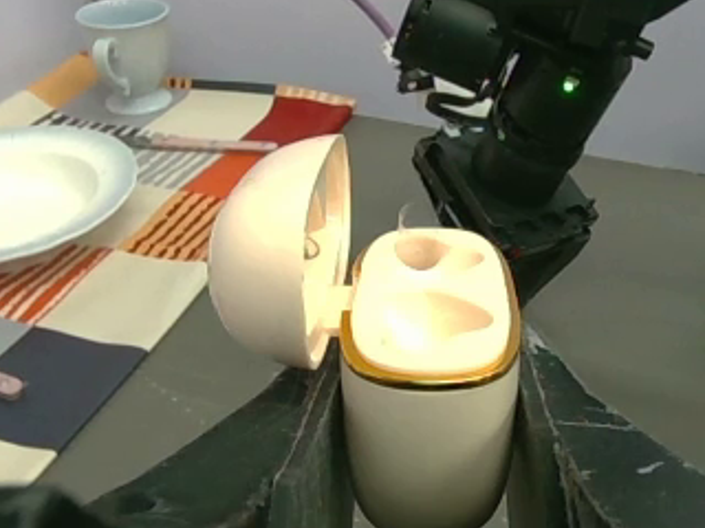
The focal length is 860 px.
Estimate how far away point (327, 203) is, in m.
0.128
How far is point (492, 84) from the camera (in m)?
0.473
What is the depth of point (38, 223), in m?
0.655
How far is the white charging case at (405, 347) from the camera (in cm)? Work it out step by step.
Physical size ≈ 5.3 cm
Edge pixels: (263, 158), (505, 481)
Apparent size = √((505 − 263)² + (481 − 158)²) = 404 px
Depth = focal length × physical size / apparent size = 860 × 5.3 / 404 = 11.3 cm
